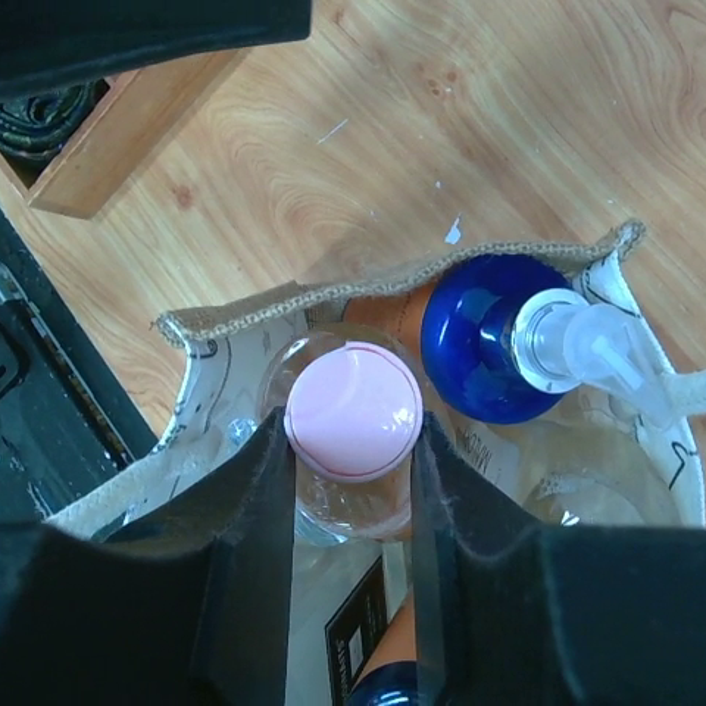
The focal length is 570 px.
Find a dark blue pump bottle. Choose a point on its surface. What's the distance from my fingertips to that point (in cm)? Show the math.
Where the fingertips would meet: at (357, 424), depth ≈ 14.9 cm
Dark blue pump bottle: at (472, 308), depth ≈ 16.7 cm
Ahead = object depth − fingertip depth = 16.7 − 14.9 = 1.8 cm
Right of the fingertips ≈ 3.3 cm
Down from the fingertips ≈ -3.1 cm
Straight-line distance = √(ahead² + right² + down²) = √(1.8² + 3.3² + (-3.1)²) = 4.9 cm
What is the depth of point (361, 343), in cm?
13.1
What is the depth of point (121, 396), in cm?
38.2
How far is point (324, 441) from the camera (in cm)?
12.7
